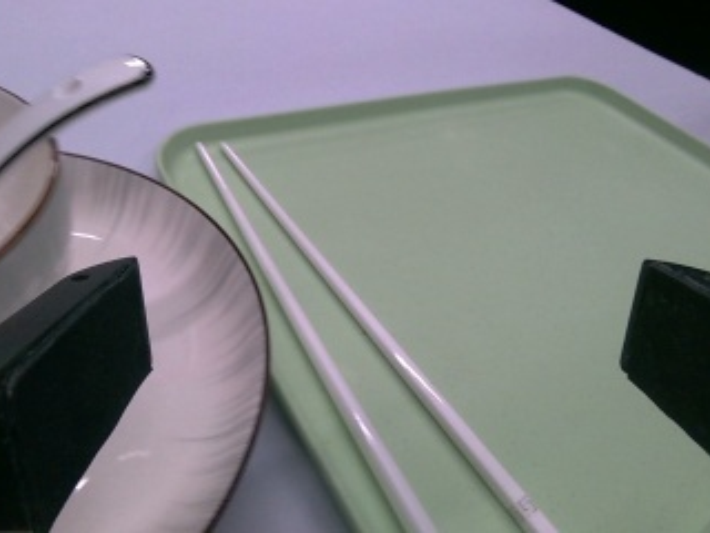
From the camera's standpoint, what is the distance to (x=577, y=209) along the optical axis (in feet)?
0.944

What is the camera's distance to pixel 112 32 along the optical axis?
12.87 inches

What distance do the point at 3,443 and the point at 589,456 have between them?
182 mm

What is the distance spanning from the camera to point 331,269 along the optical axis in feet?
0.696

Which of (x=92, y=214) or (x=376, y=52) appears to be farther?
(x=376, y=52)

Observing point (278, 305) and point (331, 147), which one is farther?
point (331, 147)

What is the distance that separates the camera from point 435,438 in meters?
0.169

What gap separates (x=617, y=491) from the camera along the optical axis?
16.9cm

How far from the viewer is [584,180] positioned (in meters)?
0.314

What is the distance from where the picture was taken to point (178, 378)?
0.155 meters

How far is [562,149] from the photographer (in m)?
0.336

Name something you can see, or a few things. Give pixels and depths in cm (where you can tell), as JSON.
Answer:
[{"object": "green tray", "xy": [529, 200], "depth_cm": 28.4}, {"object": "white spoon", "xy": [29, 118]}, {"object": "plate", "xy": [187, 334], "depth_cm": 16.6}]

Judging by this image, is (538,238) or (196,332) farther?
(538,238)

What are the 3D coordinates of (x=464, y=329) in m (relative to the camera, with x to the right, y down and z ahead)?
(0.046, 0.027, 0.206)

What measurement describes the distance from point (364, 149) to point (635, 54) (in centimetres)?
42.2

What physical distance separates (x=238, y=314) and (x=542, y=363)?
0.414 ft

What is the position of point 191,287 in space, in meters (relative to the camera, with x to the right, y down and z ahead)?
(-0.060, 0.008, 0.174)

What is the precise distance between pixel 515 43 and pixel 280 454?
47.0 centimetres
